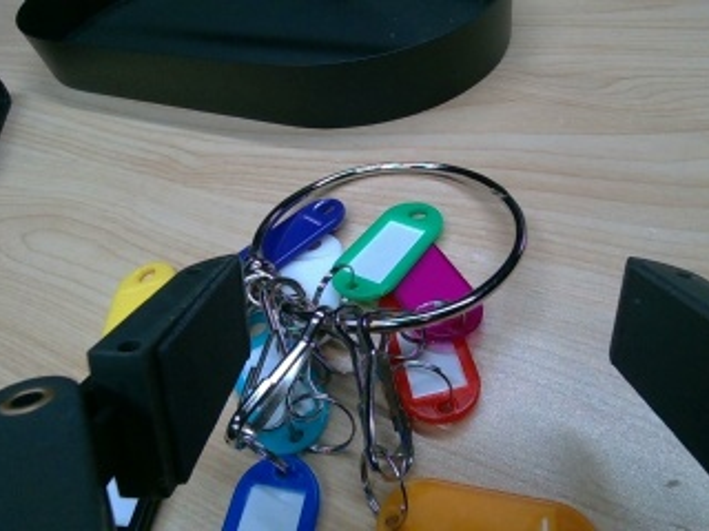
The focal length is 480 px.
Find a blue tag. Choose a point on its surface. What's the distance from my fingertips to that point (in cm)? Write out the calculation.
Where the fingertips would meet: pixel (427, 293), depth ~ 11.2 cm
Blue tag: pixel (278, 496), depth ~ 11.3 cm
Forward = object depth - fingertip depth = 11.3 - 11.2 = 0.1 cm
Right of the fingertips ~ -3.5 cm
Down from the fingertips ~ 4.8 cm
Total distance = sqrt(forward**2 + right**2 + down**2) = sqrt(0.1**2 + (-3.5)**2 + 4.8**2) = 5.9 cm
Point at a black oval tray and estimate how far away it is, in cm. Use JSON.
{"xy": [382, 74], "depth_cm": 19.1}
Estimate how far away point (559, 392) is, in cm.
12.3
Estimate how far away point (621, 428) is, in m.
0.116
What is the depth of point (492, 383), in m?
0.127
